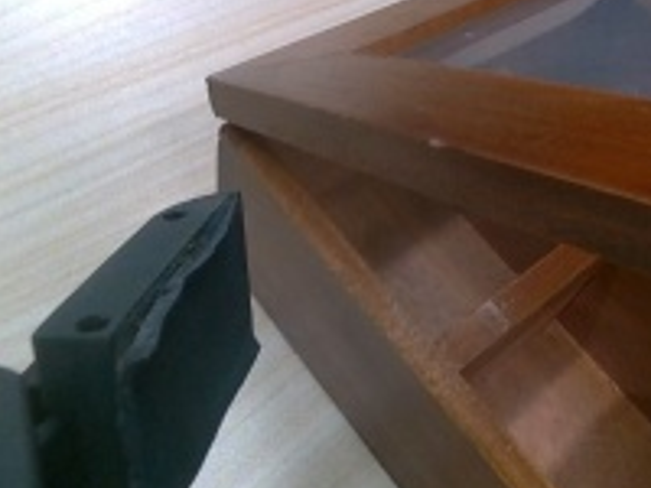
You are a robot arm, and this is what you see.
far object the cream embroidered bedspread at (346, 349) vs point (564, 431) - Not in this picture.
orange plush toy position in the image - Can't see any orange plush toy.
